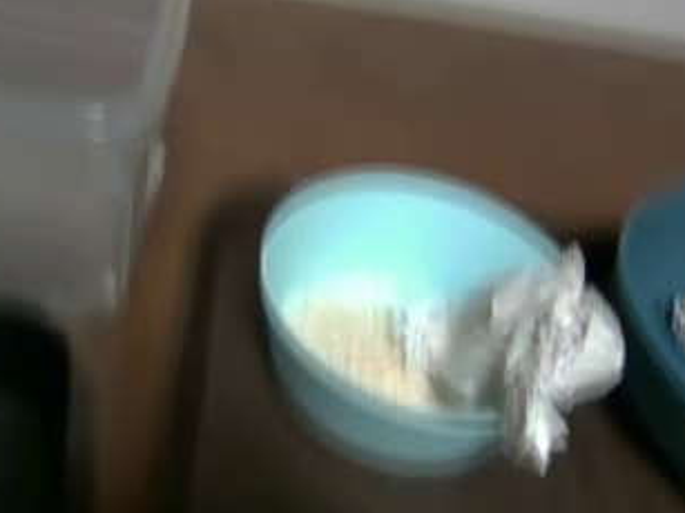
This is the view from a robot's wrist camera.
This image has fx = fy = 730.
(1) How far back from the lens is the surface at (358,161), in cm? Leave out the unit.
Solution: 39.6
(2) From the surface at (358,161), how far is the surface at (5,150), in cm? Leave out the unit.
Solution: 21.0
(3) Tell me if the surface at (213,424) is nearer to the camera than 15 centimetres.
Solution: no
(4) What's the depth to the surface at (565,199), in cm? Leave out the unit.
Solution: 41.1
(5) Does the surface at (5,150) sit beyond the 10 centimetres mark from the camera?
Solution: yes
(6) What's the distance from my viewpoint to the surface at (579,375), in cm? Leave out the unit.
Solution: 22.6
